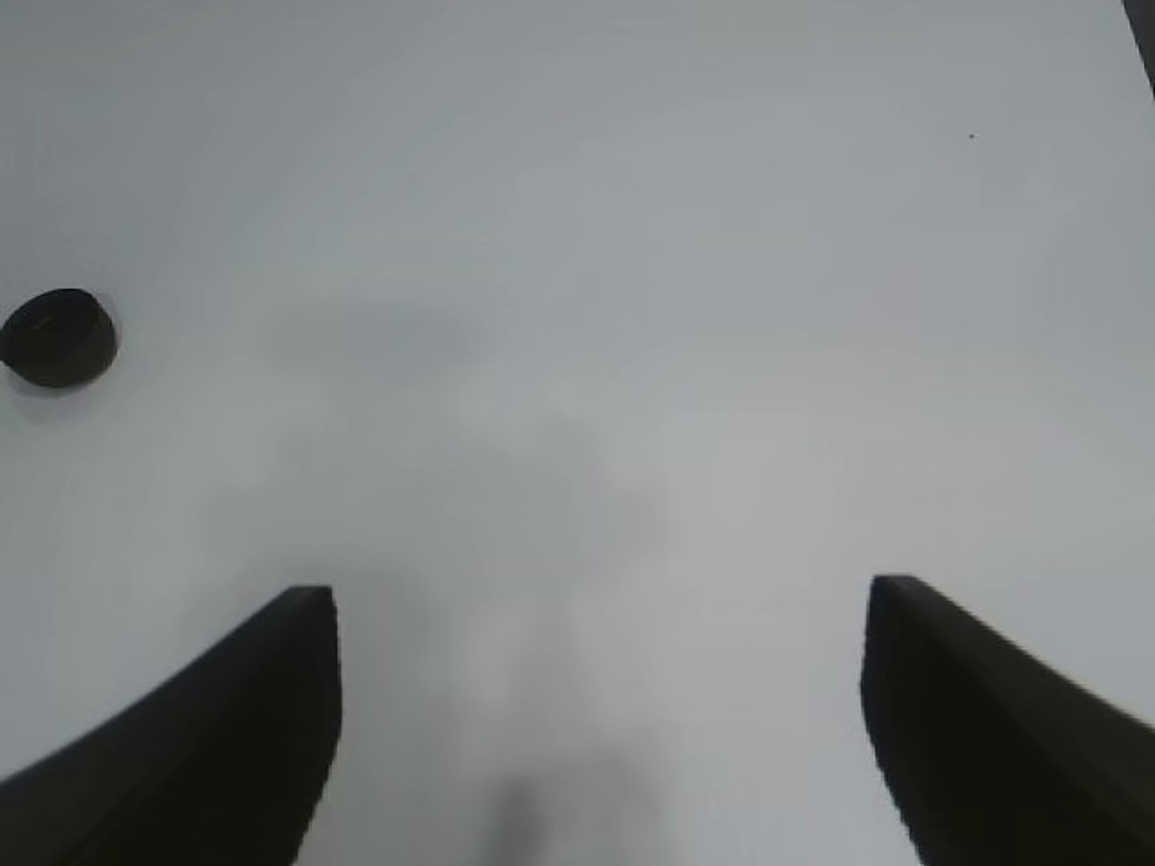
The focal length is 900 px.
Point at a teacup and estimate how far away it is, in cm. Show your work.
Location: (58, 338)
Opposite edges: (59, 289), (59, 388)
Size in the image = 388 - 289 = 99 px
Actual size ≈ 4.4 cm
Distance from the camera = focal length * actual size / size in the image = 900 * 4.4 / 99 = 40.0 cm
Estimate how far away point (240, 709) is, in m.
0.090
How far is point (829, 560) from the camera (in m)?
0.356
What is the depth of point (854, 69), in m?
0.506
